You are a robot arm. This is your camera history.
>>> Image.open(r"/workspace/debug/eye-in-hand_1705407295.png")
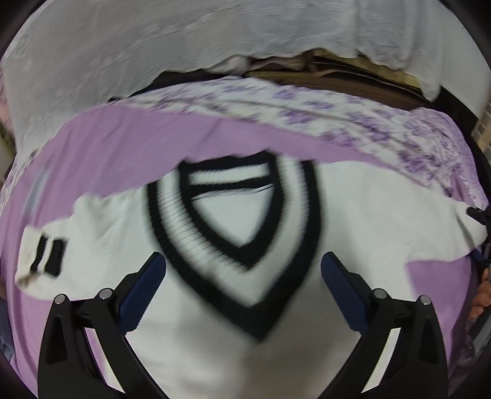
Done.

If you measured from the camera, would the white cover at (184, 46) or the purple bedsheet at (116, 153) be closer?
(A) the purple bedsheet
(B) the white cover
A
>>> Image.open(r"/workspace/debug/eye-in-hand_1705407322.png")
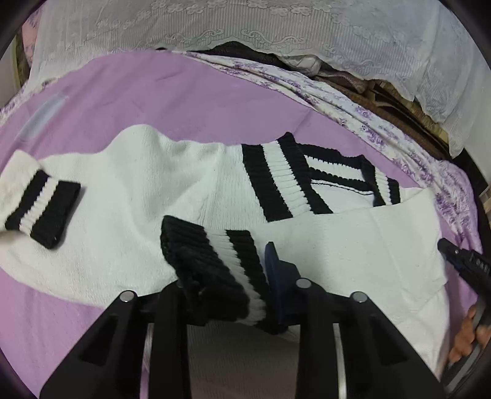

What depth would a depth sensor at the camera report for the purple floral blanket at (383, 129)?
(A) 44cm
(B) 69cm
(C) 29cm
C
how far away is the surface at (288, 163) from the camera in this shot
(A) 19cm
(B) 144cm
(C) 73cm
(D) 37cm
A
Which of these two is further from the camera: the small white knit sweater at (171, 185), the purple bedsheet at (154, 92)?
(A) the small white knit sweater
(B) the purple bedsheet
B
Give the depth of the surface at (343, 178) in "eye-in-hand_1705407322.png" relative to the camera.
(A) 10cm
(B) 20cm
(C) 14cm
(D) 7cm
B
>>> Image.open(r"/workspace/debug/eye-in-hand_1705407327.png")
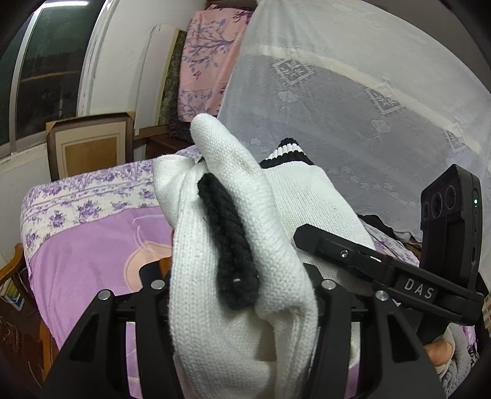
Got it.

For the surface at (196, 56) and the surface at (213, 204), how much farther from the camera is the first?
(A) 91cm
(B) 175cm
A
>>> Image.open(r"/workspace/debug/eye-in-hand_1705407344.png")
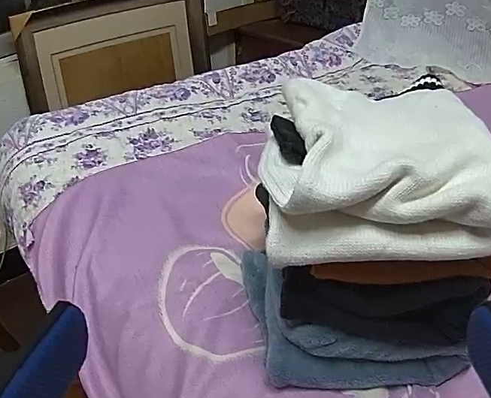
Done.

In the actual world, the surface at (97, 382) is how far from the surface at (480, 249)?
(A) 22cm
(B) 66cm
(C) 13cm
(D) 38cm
D
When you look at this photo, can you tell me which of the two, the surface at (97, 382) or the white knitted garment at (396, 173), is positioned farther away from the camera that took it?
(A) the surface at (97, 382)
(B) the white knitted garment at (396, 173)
A
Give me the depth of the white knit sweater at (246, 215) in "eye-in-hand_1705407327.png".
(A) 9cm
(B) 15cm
A
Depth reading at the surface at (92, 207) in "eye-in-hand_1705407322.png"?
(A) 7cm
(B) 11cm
B
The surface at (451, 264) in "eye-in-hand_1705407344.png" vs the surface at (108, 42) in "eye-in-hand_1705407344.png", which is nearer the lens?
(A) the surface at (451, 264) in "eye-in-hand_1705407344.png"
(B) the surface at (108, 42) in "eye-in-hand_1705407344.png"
A
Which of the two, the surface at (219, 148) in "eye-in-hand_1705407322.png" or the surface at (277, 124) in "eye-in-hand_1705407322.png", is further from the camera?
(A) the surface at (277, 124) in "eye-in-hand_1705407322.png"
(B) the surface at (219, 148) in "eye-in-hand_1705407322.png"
A
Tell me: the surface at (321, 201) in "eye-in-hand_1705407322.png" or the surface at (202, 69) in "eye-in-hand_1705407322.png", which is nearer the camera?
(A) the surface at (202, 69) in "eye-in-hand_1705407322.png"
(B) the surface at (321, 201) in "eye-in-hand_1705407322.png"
B
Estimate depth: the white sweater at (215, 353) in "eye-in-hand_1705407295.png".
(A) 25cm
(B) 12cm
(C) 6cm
B
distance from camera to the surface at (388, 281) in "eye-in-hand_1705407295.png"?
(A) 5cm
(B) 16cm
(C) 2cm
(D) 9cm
B
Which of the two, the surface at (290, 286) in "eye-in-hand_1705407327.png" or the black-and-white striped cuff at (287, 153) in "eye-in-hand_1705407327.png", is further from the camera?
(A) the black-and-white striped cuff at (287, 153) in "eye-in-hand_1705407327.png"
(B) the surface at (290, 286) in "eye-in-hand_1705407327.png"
A
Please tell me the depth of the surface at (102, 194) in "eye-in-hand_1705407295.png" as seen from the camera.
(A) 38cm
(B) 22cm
B
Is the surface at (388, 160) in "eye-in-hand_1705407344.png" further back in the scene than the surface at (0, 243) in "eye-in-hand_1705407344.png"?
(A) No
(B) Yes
A
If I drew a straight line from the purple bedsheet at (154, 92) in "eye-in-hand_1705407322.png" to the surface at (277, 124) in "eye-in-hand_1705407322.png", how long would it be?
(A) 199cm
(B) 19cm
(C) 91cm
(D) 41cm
B
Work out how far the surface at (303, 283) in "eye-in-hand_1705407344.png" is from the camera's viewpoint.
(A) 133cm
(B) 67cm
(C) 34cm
C
